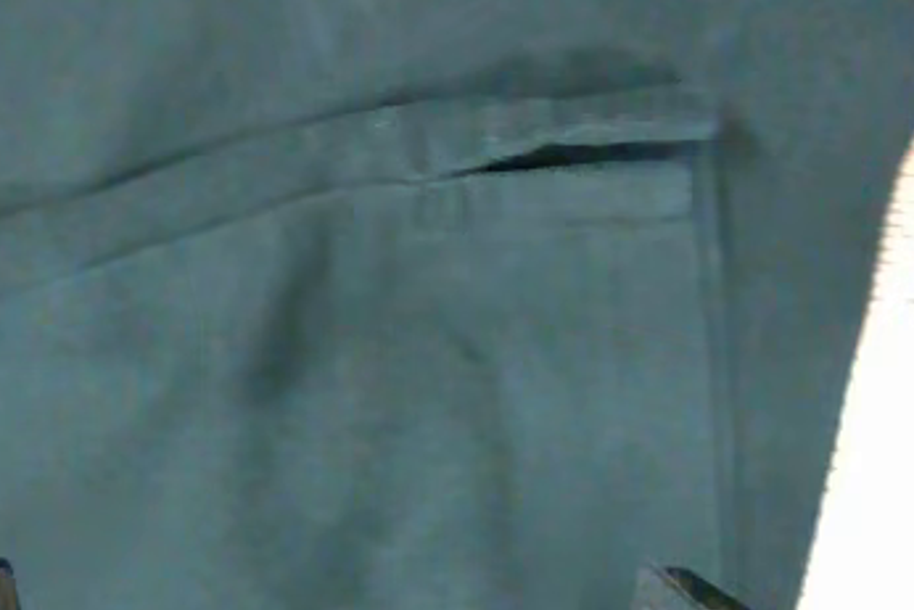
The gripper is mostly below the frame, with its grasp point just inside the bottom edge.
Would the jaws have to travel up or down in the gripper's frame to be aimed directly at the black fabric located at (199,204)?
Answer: Up
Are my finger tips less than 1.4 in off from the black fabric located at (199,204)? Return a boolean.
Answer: False
